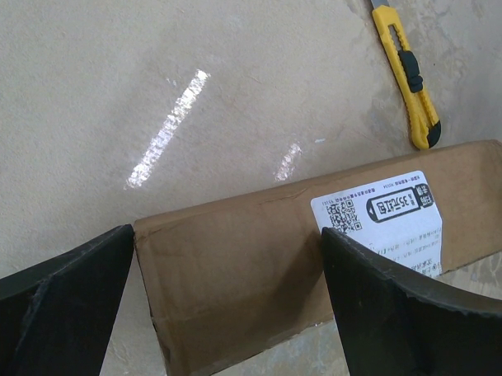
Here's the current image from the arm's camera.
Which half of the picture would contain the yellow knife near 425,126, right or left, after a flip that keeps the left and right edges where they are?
right
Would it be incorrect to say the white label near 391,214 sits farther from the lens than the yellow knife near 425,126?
yes
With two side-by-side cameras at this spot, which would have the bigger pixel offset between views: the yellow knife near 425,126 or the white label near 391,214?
the white label
